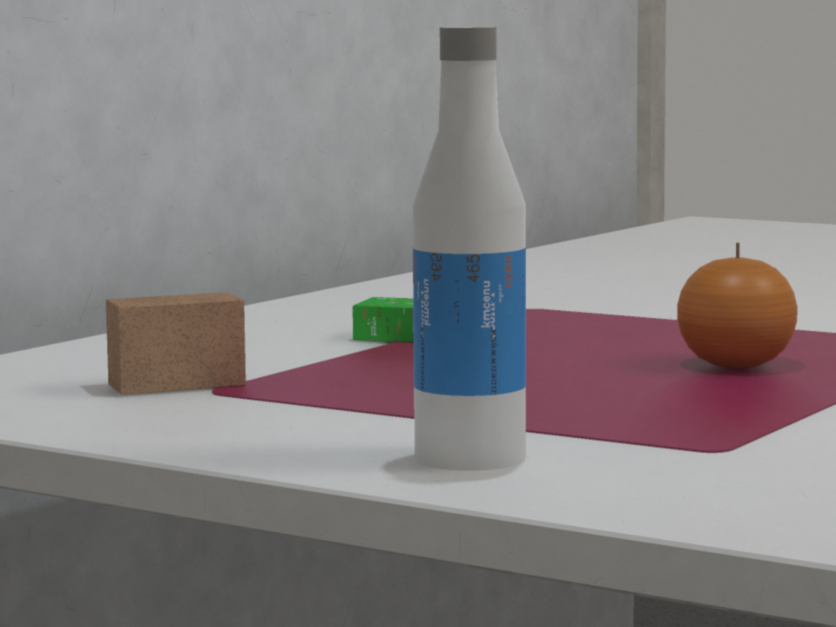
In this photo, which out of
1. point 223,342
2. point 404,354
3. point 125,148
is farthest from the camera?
point 125,148

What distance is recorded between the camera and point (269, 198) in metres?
1.859

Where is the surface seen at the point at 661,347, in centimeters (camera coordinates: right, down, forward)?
(17.1, 2.4, 149.9)

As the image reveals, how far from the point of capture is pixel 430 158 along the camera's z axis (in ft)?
3.683

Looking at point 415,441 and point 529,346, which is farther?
point 529,346

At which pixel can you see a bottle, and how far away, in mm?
(469,274), 1108 mm

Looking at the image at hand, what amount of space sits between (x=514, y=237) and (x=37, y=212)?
24.05 inches

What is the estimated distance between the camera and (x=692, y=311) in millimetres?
1389

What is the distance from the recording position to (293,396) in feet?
4.352

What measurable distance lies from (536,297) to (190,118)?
1.056ft

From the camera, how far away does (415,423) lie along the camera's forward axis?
45.04 inches

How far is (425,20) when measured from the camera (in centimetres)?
203.9

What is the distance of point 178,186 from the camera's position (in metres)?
1.757

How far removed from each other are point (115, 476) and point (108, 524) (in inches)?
22.23

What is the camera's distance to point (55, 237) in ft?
5.383

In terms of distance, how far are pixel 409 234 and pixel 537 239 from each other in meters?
0.241

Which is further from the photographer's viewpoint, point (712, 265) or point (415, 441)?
point (712, 265)

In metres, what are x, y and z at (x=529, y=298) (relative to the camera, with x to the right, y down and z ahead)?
(0.091, -0.013, 1.752)
